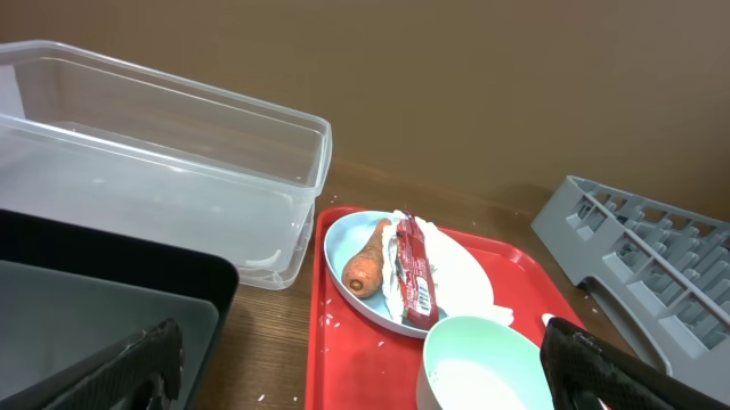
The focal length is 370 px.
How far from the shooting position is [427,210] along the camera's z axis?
56.1 cm

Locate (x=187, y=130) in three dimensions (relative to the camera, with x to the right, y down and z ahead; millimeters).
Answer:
(-214, -91, 441)

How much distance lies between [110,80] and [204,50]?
157mm

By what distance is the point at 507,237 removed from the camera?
565 millimetres

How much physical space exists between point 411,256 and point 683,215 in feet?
1.96

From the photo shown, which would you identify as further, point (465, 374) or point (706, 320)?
point (706, 320)

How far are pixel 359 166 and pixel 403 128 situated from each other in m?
0.09

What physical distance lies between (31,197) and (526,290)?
1.627 ft

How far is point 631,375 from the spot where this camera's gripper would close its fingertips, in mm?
57

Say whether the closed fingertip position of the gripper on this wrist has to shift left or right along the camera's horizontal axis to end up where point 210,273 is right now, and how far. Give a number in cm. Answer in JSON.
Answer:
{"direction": "left", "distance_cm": 11.9}

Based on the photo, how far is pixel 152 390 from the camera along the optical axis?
83 mm

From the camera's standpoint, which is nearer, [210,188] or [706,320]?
[210,188]

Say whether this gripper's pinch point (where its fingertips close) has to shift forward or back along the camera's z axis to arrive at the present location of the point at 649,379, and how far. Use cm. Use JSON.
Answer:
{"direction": "back", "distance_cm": 3.3}

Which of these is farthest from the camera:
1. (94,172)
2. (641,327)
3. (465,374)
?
(641,327)

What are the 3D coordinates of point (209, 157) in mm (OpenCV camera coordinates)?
(-196, -61, 461)

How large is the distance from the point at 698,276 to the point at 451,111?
1.451ft

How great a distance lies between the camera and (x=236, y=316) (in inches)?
11.61

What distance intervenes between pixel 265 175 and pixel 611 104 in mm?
551

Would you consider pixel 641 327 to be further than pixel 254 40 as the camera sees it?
No

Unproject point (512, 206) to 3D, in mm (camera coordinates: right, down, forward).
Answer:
(269, 1, 680)

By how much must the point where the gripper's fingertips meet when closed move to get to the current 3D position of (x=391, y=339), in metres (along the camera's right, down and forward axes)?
(0.023, 0.083, 0.226)

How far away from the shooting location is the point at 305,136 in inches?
17.31

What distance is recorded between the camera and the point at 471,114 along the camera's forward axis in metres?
0.59

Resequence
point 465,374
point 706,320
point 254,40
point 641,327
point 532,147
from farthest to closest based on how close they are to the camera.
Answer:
point 532,147, point 254,40, point 641,327, point 706,320, point 465,374

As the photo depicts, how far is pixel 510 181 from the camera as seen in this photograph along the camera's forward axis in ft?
2.15

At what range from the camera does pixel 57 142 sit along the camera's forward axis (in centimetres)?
25.6

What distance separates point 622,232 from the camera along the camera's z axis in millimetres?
458
